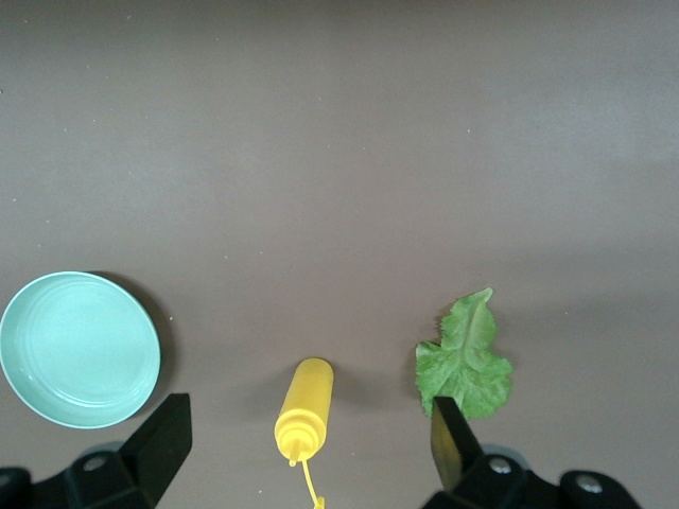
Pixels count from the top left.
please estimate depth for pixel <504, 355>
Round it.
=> Roughly 50 cm
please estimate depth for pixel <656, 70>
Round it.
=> Roughly 44 cm
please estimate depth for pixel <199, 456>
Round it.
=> Roughly 53 cm
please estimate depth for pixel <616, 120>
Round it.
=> Roughly 45 cm
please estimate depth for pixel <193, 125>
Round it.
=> Roughly 47 cm
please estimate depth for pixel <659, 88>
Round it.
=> Roughly 44 cm
